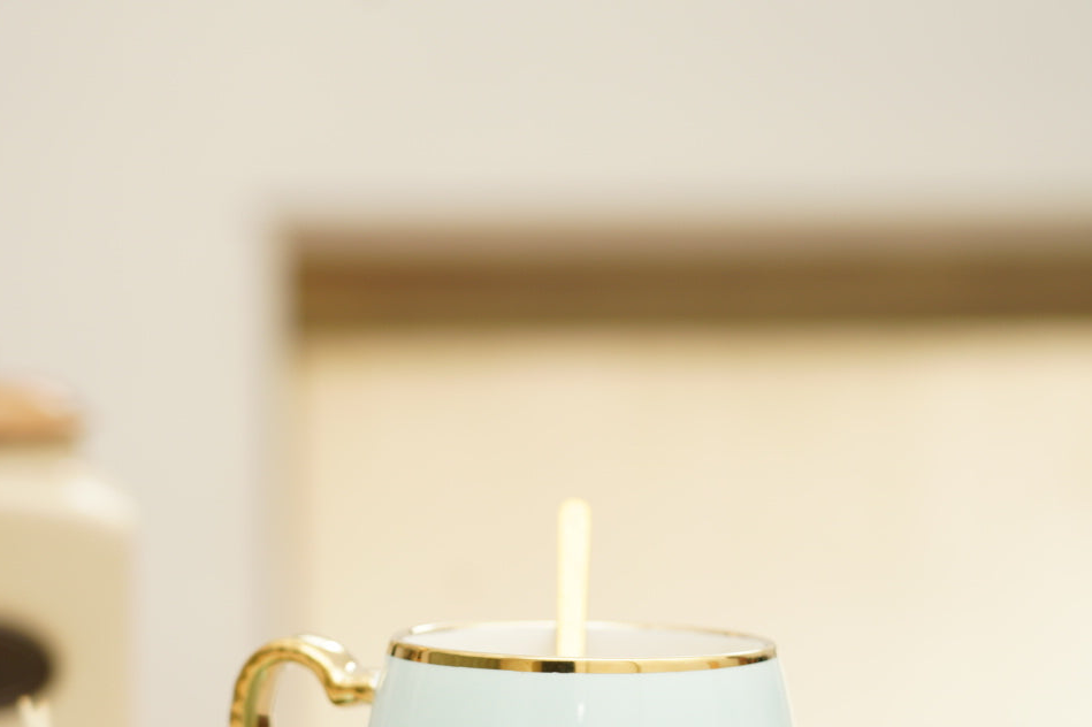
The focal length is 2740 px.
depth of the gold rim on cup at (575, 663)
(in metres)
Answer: Maybe 0.537m.
